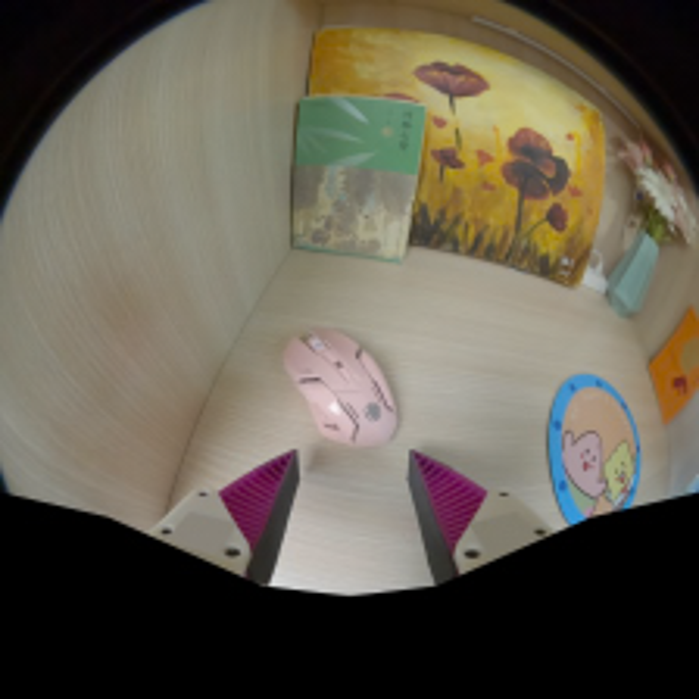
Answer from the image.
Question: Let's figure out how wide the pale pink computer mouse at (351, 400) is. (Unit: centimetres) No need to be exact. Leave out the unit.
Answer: 6

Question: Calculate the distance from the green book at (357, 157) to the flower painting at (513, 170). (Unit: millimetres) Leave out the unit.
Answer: 229

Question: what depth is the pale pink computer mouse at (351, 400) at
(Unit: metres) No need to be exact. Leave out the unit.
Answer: 0.20

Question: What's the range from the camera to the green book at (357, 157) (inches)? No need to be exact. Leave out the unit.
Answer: 11

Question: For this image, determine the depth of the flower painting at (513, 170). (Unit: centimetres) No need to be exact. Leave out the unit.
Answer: 27

